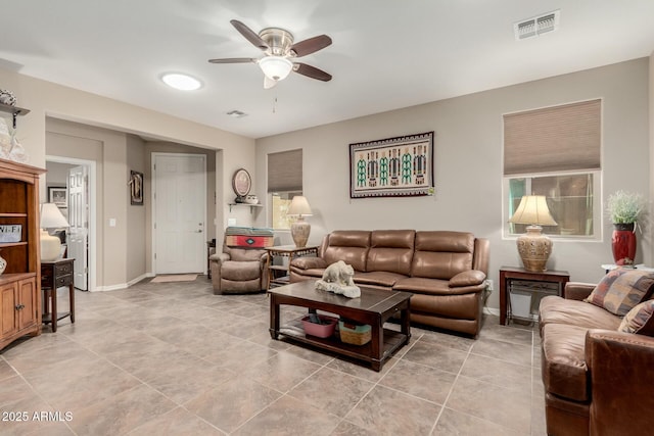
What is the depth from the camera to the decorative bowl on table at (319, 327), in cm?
285.0
